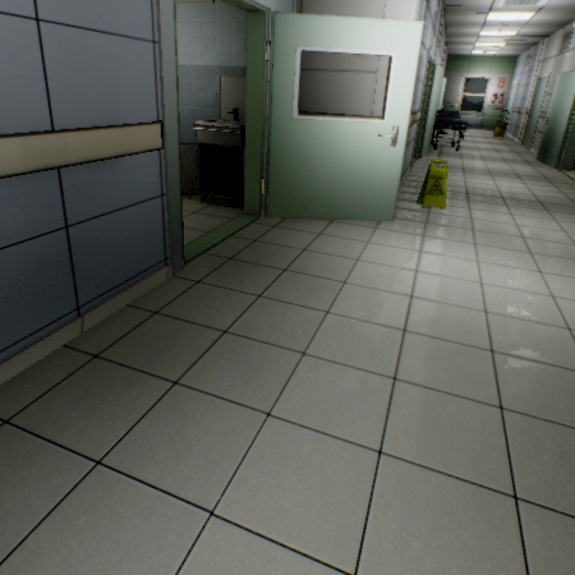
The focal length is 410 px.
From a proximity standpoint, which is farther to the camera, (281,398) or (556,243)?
(556,243)

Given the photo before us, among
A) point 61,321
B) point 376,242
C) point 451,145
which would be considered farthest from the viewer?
point 451,145

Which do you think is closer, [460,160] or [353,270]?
[353,270]

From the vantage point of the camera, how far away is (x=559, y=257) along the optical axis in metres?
3.95

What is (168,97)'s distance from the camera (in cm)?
258

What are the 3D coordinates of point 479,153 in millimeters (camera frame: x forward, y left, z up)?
(10731, -5189, 3638)

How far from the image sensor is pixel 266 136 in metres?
4.17

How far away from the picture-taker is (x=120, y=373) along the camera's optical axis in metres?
2.12

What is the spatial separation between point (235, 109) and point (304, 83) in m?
0.87

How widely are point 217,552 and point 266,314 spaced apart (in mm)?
1460

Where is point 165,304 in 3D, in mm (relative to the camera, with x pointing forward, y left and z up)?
(2744, 812, -100)

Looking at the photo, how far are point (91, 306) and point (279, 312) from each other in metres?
1.15

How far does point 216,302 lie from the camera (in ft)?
9.22

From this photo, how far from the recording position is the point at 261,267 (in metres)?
3.36

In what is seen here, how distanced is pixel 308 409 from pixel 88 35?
216cm

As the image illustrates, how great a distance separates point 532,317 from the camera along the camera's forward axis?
2.87m

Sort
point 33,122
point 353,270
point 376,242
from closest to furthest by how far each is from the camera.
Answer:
point 33,122, point 353,270, point 376,242

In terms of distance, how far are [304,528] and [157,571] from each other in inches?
18.7

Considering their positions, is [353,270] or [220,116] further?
[220,116]

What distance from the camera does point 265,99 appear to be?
400 cm

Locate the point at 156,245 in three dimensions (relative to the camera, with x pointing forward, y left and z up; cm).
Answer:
(290, 94, 31)

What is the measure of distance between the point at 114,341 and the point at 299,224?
2573 millimetres

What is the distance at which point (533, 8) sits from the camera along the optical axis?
27.0 ft
